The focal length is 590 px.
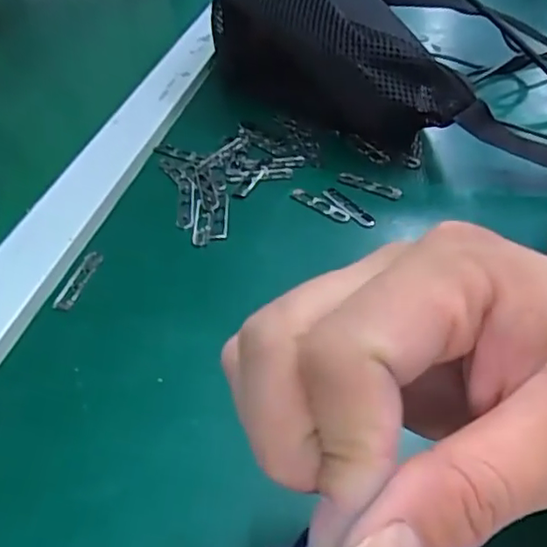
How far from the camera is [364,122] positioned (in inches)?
15.45

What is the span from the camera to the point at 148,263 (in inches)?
13.41

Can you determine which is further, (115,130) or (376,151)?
(115,130)

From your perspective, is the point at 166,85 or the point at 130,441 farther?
the point at 166,85

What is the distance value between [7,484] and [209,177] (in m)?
0.218

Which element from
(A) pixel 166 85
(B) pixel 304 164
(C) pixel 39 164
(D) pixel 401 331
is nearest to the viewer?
(D) pixel 401 331

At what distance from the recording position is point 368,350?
11.5 cm

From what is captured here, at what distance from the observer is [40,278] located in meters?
0.332

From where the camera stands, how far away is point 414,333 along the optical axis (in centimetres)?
11.7

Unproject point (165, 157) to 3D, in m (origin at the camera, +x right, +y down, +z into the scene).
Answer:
(-0.072, -0.079, 0.413)

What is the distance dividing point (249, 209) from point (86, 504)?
0.636 ft

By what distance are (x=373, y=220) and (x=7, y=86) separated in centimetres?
73.1

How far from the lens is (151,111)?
46.5 cm

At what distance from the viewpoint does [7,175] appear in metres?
0.862

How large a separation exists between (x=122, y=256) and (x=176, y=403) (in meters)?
0.111

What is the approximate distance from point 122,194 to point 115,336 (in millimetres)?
117

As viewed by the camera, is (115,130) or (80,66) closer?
(115,130)

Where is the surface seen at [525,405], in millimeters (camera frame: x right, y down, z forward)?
(53, 28, 120)

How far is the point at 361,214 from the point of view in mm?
357

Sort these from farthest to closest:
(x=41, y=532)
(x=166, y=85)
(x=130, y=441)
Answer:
(x=166, y=85) > (x=130, y=441) > (x=41, y=532)

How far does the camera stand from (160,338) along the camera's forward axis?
30.0 centimetres

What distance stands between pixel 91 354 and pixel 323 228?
14.6cm

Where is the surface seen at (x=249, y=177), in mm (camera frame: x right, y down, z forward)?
(-15, -63, 390)
